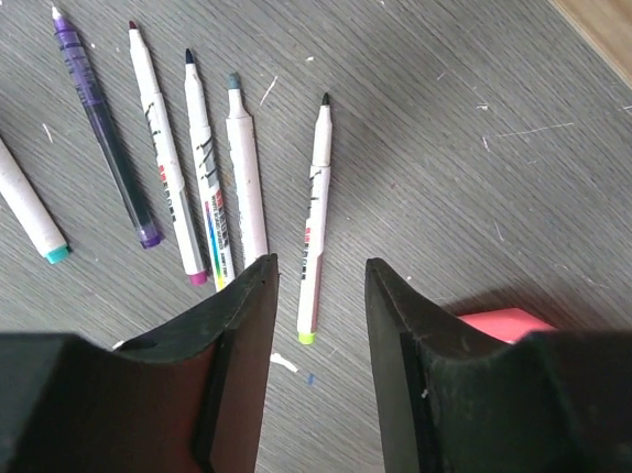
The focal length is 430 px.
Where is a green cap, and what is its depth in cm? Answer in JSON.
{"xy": [306, 338], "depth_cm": 23.7}
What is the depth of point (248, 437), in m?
0.095
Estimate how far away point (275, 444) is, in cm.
27.3
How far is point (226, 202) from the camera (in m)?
0.226
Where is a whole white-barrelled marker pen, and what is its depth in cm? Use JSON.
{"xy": [314, 242], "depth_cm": 22.3}
